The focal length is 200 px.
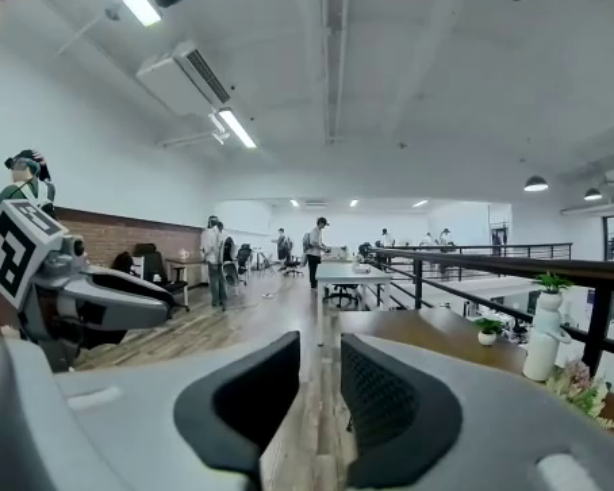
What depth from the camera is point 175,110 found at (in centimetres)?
203.4

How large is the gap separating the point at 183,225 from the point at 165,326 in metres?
2.083

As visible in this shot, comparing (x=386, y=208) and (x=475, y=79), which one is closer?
(x=475, y=79)

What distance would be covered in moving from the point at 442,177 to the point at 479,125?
1.274m

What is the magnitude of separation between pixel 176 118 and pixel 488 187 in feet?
20.214

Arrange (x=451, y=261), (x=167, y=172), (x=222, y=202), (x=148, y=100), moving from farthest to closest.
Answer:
(x=222, y=202) > (x=167, y=172) > (x=148, y=100) > (x=451, y=261)

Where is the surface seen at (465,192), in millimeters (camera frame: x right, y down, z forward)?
(3333, -1086, 3516)

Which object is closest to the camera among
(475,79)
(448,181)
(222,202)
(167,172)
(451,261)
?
(451,261)

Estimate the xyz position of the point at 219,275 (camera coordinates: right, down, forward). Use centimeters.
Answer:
(-139.9, 48.3, 316.7)

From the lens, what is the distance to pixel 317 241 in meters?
4.028

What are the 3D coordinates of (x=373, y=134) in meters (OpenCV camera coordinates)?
(1.334, -2.237, 3.660)

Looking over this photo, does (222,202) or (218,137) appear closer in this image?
(218,137)

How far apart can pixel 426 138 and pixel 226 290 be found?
15.667 feet

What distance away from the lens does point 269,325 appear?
2.539 m

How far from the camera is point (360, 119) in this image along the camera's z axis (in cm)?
319.1

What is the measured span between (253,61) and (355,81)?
138.5cm

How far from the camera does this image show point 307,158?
13.074 ft

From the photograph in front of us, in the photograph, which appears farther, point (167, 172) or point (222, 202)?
point (222, 202)

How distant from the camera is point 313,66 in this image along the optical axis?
1.977 metres

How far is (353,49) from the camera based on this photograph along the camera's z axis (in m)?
1.765

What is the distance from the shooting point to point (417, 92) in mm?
2339

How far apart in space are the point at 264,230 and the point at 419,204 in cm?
432.6

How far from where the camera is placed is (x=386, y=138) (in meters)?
3.649
